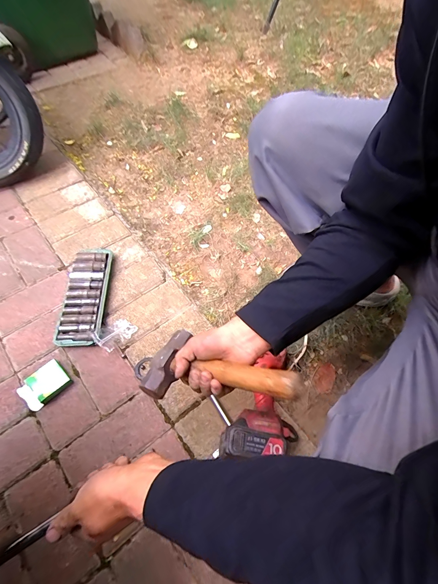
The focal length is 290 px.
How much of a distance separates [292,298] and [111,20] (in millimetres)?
2064

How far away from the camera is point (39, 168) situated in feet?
3.067

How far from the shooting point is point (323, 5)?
80.21 inches

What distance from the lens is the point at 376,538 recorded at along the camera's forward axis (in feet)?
0.551

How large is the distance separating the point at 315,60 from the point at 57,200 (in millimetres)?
1451

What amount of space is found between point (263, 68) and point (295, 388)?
1616 mm

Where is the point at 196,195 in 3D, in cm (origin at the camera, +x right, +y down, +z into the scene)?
(-7.3, -31.8, 94.8)

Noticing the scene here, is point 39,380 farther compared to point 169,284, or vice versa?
point 169,284

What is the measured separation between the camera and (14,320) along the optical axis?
0.687 meters

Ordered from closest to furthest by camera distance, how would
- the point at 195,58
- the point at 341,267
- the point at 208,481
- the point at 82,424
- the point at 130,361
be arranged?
the point at 208,481, the point at 341,267, the point at 82,424, the point at 130,361, the point at 195,58

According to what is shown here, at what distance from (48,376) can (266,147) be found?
1.967 ft

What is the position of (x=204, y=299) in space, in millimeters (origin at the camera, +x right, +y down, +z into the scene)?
(-36, 21, 742)

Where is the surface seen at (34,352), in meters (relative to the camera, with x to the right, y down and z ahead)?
(-0.413, 0.137, 0.648)

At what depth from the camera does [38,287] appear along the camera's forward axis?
731 mm

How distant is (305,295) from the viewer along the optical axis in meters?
0.382

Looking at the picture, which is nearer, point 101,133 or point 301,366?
point 301,366

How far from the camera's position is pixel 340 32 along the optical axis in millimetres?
1629

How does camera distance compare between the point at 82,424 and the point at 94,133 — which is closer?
the point at 82,424

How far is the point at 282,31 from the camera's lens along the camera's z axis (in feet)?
5.229

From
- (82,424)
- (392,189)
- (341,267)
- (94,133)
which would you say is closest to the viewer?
(392,189)

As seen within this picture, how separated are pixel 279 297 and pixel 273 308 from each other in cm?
1.7

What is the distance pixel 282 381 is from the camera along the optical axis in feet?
1.044

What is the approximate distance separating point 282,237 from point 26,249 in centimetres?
72.0
